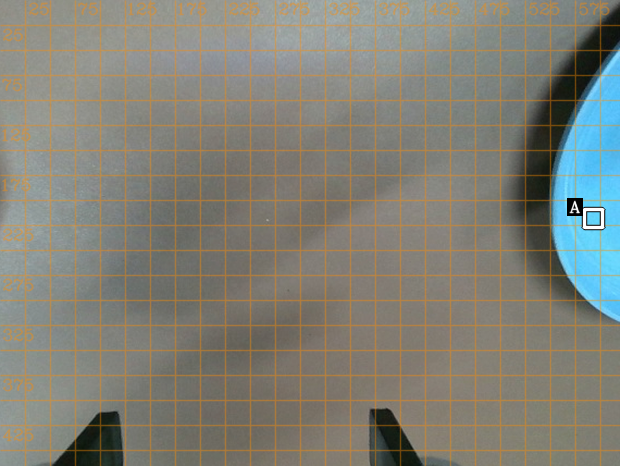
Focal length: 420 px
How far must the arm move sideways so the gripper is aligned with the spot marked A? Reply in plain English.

Something like 7 inches right.

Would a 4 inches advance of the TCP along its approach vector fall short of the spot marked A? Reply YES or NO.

NO

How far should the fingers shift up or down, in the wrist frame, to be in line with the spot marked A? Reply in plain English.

Should be 3 inches up.

